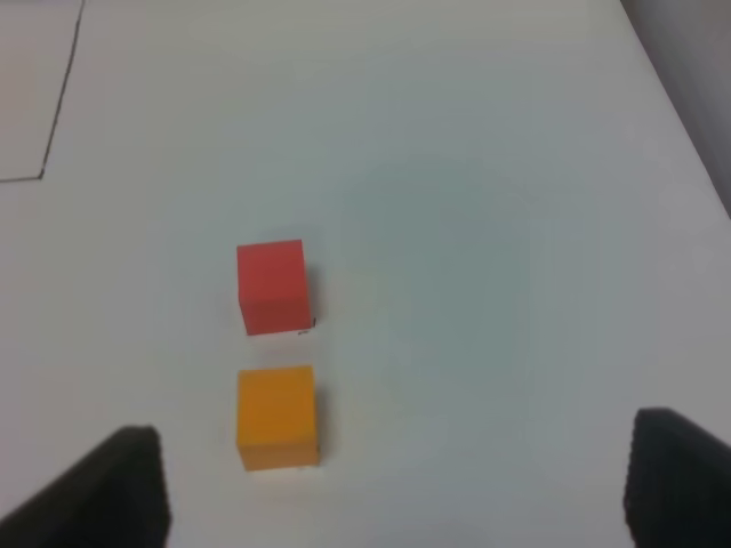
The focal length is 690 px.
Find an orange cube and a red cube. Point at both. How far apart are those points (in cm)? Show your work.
Orange cube: pixel (278, 425), depth: about 34.9 cm
Red cube: pixel (272, 276), depth: about 39.9 cm
Difference in the image plane: about 7.6 cm
Depth difference = 39.9 - 34.9 = 5.0 cm
Distance = sqrt(difference in the image plane^2 + depth difference^2) = sqrt(7.6^2 + 5.0^2) = 9.1 cm
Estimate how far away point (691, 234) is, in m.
0.466
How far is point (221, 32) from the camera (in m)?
0.595
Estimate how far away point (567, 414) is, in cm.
39.3
